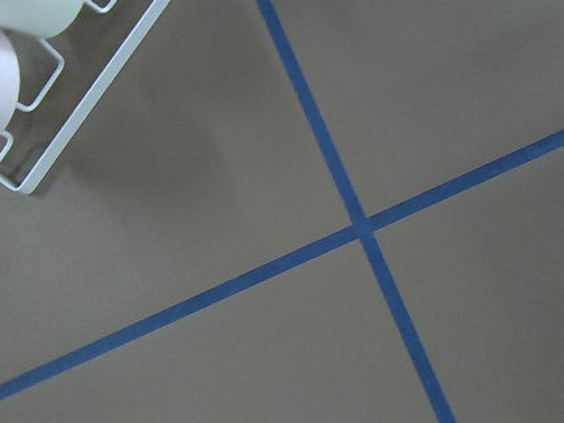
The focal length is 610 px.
<question>Is the point at (455, 108) less than 60 cm from the camera?
A) No B) Yes</question>
<answer>B</answer>
<question>What depth does the camera see the point at (250, 378) at?
A) 39.5 cm B) 21.3 cm</question>
<answer>A</answer>
<question>Let me know the depth of the point at (321, 102).
A) 24.3 cm B) 41.2 cm C) 70.0 cm D) 14.3 cm</question>
<answer>B</answer>
